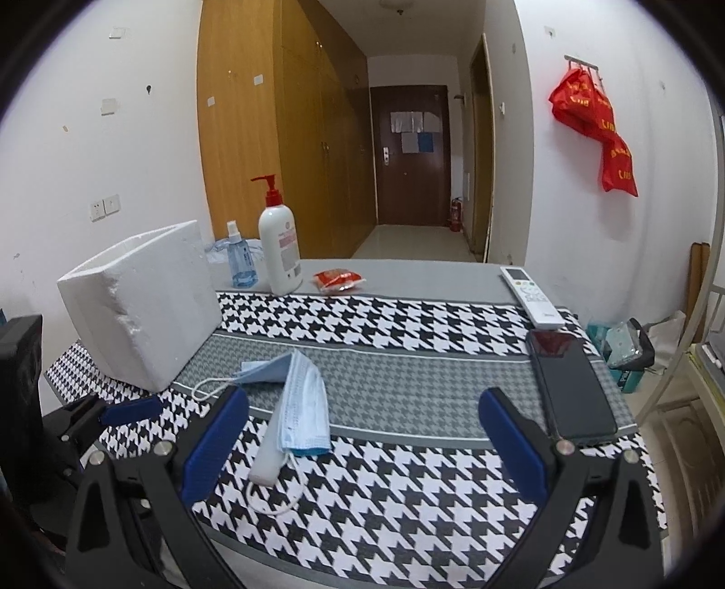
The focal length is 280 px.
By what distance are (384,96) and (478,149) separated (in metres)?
1.733

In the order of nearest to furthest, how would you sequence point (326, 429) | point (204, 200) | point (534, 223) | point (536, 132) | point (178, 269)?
1. point (326, 429)
2. point (178, 269)
3. point (536, 132)
4. point (534, 223)
5. point (204, 200)

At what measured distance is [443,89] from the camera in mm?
2676

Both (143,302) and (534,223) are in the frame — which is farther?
(534,223)

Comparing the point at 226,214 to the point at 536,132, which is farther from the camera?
the point at 226,214

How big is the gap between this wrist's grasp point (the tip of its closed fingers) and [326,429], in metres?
0.107

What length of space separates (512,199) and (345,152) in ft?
5.423

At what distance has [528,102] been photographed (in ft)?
2.713

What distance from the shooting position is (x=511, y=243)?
1.369 metres

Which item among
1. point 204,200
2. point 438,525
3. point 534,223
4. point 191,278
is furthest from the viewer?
point 204,200

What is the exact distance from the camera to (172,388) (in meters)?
0.263

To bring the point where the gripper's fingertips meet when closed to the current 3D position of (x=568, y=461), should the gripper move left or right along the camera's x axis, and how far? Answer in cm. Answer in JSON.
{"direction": "right", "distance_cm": 5.8}

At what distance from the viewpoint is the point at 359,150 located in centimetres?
274.5

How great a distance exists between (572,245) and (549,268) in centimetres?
17.1

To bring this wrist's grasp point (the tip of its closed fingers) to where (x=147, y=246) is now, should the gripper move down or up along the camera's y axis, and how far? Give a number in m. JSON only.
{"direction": "up", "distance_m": 0.104}

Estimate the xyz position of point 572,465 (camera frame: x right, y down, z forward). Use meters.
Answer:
(0.059, 0.045, 0.052)

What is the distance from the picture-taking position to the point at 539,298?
0.350 meters

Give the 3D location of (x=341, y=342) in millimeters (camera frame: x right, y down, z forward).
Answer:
(-25, 41, 331)

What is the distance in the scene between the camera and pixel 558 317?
30.9 cm

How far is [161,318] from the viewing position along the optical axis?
0.850ft

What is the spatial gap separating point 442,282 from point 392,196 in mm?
3525

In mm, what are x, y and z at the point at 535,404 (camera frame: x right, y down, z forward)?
(165, 92, 217)

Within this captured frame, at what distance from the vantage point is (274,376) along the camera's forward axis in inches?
10.14

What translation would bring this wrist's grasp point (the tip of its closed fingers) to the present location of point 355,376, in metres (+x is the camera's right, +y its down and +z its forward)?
(-0.009, 0.033, 0.149)

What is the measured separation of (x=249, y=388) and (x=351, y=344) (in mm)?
127

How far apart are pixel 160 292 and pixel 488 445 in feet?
1.196

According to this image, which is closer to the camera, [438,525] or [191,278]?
[438,525]
